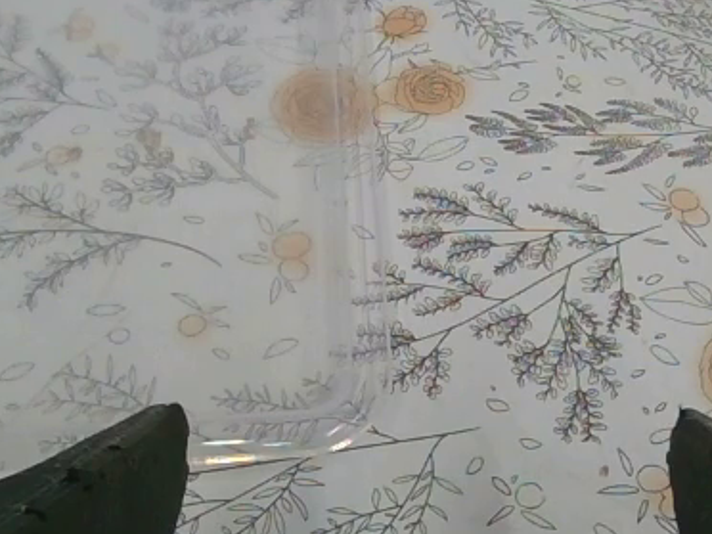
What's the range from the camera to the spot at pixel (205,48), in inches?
13.3in
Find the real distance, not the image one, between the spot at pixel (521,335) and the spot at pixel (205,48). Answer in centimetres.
17.4cm
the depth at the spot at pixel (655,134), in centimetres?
30.4cm
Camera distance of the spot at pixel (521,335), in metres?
0.258m
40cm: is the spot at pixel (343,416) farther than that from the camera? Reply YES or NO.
NO
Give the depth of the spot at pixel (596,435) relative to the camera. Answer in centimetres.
23.7cm
